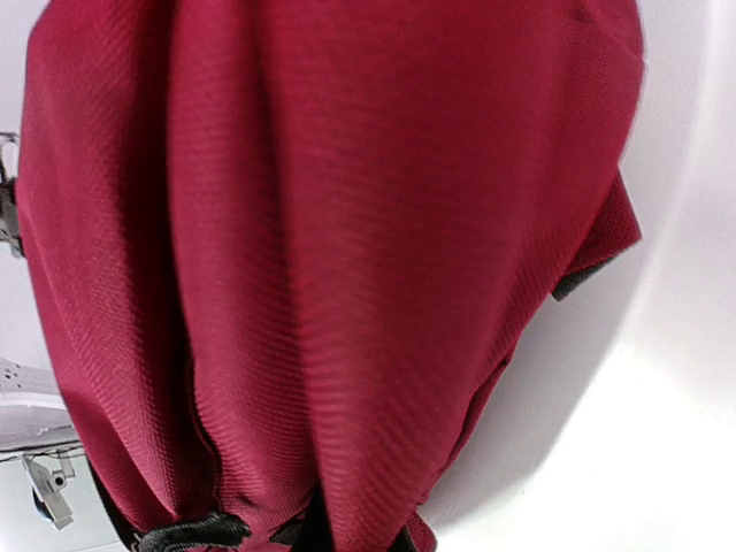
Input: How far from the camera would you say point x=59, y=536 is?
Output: Point x=59, y=536 sits about 1.139 m away.
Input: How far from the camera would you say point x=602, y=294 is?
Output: Point x=602, y=294 sits about 0.147 m away.
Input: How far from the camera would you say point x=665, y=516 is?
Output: Point x=665, y=516 sits about 0.120 m away.
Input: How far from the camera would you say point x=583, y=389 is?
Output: Point x=583, y=389 sits about 0.153 m away.
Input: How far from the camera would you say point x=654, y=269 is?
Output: Point x=654, y=269 sits about 0.130 m away.
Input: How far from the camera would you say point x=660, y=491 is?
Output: Point x=660, y=491 sits about 0.123 m away.
